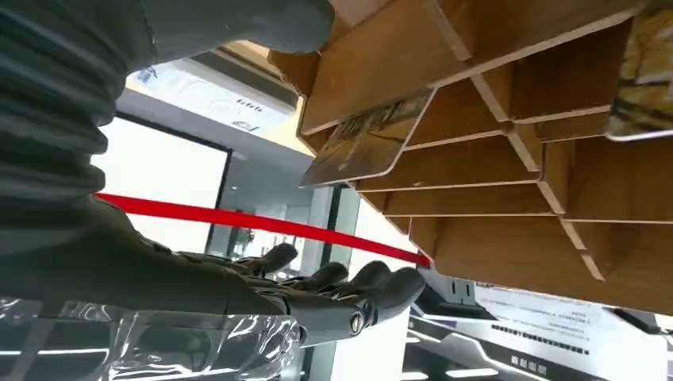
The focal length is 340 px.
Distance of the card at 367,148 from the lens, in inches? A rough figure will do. about 5 inches
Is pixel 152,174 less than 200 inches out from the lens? yes
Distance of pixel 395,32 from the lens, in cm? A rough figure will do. about 15 centimetres
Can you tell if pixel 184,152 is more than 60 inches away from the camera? yes
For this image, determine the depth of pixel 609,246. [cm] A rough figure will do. about 17 centimetres
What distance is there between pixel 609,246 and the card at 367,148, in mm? about 135 millimetres
